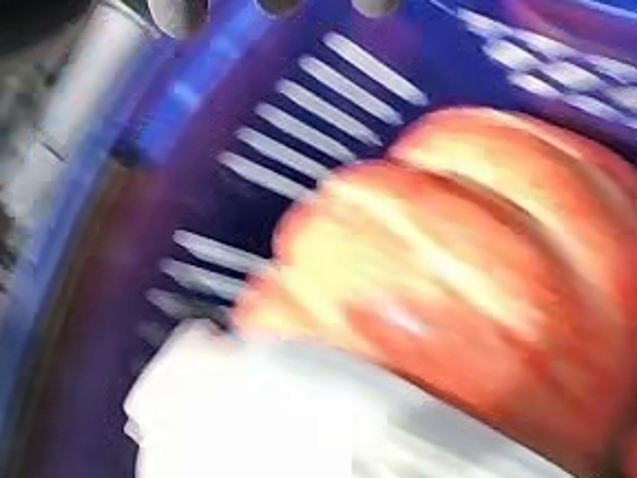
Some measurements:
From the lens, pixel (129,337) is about 0.316 meters away.
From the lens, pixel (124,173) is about 0.295 meters away.
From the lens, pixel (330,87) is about 0.315 meters away.
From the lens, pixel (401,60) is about 0.313 meters away.
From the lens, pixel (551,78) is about 0.270 meters away.
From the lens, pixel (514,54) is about 0.272 meters away.
